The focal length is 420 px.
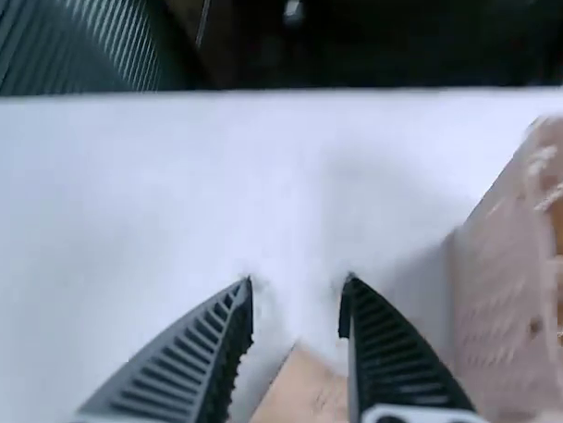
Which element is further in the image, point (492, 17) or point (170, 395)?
point (492, 17)

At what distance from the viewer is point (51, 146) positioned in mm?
426

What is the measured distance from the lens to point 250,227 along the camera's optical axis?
1.214ft

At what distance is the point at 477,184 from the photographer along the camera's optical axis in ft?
1.197

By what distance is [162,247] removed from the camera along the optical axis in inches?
14.59

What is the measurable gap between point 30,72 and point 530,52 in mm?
779

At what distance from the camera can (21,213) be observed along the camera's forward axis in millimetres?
399

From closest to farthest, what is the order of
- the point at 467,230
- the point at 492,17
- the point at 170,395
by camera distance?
the point at 170,395 → the point at 467,230 → the point at 492,17

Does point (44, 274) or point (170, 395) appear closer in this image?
point (170, 395)

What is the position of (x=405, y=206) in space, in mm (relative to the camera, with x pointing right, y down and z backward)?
(107, -4, -363)

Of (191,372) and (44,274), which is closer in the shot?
(191,372)

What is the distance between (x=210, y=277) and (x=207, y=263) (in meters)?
0.013

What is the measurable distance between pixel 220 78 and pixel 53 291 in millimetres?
932

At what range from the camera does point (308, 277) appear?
34.7 centimetres

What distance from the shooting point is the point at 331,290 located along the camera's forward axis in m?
0.341

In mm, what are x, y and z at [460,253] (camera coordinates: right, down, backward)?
(138, 32, -323)

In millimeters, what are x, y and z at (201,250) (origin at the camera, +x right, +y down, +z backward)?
(-71, 34, -366)

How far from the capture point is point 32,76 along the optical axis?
68.6 cm

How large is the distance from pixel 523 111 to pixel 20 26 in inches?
27.98

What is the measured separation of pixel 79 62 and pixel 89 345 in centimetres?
62.3

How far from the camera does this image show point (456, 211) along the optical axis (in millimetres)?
357

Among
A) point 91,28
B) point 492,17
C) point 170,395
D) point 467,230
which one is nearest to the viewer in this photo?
point 170,395

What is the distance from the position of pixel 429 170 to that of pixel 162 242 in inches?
9.71
